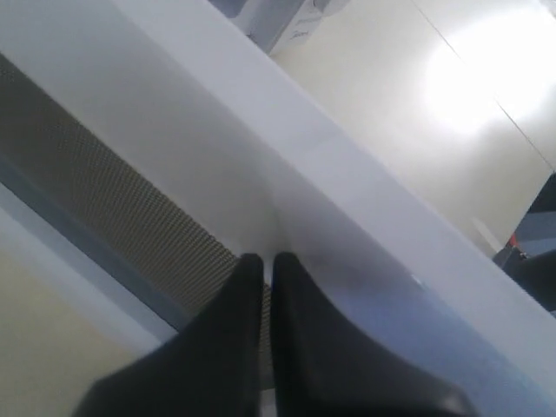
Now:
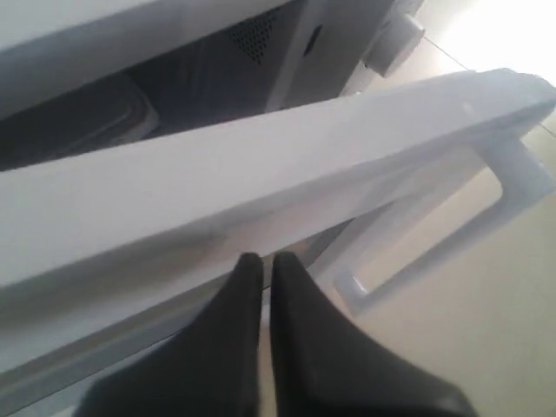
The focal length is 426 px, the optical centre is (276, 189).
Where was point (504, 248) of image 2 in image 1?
[430, 160]
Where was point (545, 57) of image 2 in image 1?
[504, 48]
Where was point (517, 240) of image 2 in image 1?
[442, 159]
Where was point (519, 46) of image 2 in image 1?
[486, 33]
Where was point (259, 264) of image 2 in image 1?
on the gripper
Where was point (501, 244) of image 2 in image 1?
[429, 158]
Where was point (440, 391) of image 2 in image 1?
on the gripper
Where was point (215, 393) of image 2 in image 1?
on the gripper
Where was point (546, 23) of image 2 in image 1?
[514, 25]
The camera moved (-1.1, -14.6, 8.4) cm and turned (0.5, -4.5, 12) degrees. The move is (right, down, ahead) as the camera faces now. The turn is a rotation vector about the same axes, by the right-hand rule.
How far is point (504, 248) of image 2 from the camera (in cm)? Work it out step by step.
In image 1: (430, 160)
Lens distortion: small
Corrected for the turn = (430, 160) rotated by (-0.5, 4.5, -12) degrees = (459, 127)
Parallax in y = 127 - 248 = -121 px
Pixels from centre = 127 - 189 = -62 px
Depth = (focal length × move down - pixels from centre × move ahead) / parallax = (426 × (-14.6) - (-62) × 8.4) / (-121) = (-6219.6 - (-520.8)) / (-121) = -5698.8 / (-121) = 47.1 cm
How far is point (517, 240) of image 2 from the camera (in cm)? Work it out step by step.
In image 1: (442, 159)
Lens distortion: small
Corrected for the turn = (442, 159) rotated by (-0.5, 4.5, -12) degrees = (471, 123)
Parallax in y = 123 - 240 = -117 px
Pixels from centre = 123 - 189 = -66 px
Depth = (focal length × move down - pixels from centre × move ahead) / parallax = (426 × (-14.6) - (-66) × 8.4) / (-117) = (-6219.6 - (-554.4)) / (-117) = -5665.2 / (-117) = 48.4 cm
